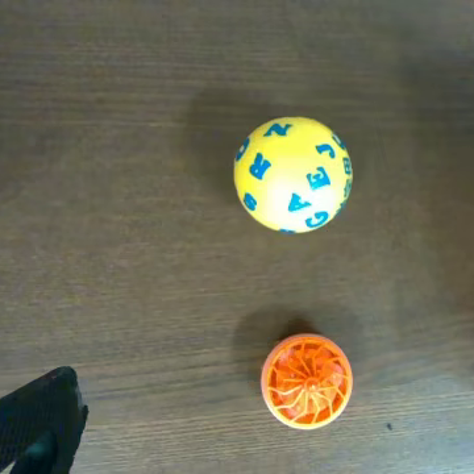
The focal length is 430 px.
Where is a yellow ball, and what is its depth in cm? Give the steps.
Position in the image: (292, 158)
Endpoints: (235, 175), (352, 175)
Span in the image = 352 - 235 = 117 px
True span ~ 6.3 cm
Distance from the camera = focal length * true span / span in the image = 430 * 6.3 / 117 = 23.2 cm
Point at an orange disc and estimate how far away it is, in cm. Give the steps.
Position in the image: (307, 373)
Endpoints: (306, 335), (306, 428)
Span in the image = 428 - 335 = 93 px
True span ~ 5.1 cm
Distance from the camera = focal length * true span / span in the image = 430 * 5.1 / 93 = 23.6 cm
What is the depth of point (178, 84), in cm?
28.1
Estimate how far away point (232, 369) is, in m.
0.259
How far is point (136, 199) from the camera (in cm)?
26.7
